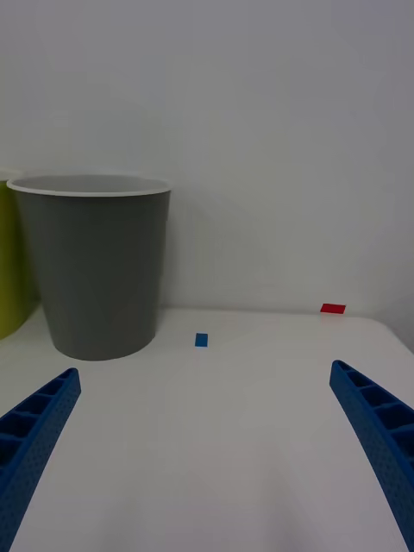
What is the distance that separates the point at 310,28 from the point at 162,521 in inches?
23.81

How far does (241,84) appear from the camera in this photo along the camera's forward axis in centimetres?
49.2

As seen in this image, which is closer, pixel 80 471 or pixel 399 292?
pixel 80 471

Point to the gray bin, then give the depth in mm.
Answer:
(97,267), 402 mm

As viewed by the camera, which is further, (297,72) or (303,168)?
(303,168)

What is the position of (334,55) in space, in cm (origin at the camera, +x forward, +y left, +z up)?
(47.7, -18.6, 31.7)

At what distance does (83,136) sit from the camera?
0.522 metres

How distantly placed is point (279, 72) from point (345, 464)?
1.665 ft

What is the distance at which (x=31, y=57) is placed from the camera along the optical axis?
1.576 feet

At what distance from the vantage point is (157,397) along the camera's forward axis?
40.6cm

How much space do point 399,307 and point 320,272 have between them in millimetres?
176

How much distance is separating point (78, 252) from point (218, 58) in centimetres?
34.1

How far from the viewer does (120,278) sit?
41.9cm

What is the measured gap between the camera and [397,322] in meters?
0.646

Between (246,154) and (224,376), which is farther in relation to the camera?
(246,154)

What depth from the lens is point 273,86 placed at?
492 mm

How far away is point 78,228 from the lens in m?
0.373

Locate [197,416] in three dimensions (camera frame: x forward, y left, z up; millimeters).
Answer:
(382, 6, -155)
